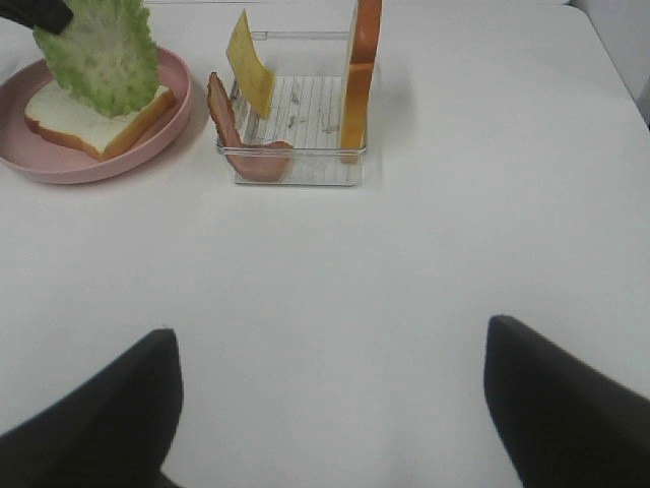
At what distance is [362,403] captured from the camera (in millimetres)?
341

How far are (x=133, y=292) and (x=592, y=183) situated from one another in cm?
40.8

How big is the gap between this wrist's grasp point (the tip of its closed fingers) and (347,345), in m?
0.254

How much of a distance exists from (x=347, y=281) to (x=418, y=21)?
39.6 cm

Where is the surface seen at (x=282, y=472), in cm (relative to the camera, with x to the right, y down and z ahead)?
(-2.6, 15.2, 31.6)

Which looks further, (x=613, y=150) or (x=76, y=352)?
(x=613, y=150)

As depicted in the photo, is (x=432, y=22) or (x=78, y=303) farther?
(x=432, y=22)

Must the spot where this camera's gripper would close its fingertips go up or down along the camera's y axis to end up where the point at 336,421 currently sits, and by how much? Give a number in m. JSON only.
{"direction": "down", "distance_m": 0.097}

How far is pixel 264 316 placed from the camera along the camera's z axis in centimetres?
38.5

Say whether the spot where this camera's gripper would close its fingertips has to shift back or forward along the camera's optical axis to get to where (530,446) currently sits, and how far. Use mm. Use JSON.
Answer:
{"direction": "back", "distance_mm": 21}

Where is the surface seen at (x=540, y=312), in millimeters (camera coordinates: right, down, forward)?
(161, 65, 381)

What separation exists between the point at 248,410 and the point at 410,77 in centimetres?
39.8

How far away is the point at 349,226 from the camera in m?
0.439

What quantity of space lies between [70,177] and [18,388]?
187 mm

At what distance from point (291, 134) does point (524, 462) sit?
443mm

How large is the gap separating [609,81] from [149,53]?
1.581ft

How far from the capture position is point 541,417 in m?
0.094

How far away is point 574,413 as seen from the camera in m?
0.082

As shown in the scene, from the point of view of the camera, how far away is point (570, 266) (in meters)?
0.407

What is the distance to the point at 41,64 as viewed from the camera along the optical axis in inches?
21.81

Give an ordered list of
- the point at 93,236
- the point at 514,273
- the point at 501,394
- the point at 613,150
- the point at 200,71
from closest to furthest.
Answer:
1. the point at 501,394
2. the point at 514,273
3. the point at 93,236
4. the point at 613,150
5. the point at 200,71

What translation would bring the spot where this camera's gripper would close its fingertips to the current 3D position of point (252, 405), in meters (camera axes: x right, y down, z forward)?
(-0.049, 0.090, 0.223)

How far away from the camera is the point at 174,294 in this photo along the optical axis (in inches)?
15.74

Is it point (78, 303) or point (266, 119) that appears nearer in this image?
point (78, 303)

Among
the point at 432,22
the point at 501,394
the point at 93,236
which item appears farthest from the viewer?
the point at 432,22

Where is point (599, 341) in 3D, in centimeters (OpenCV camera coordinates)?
(19.7, 8.3, 36.6)

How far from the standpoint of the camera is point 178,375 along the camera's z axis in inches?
4.68
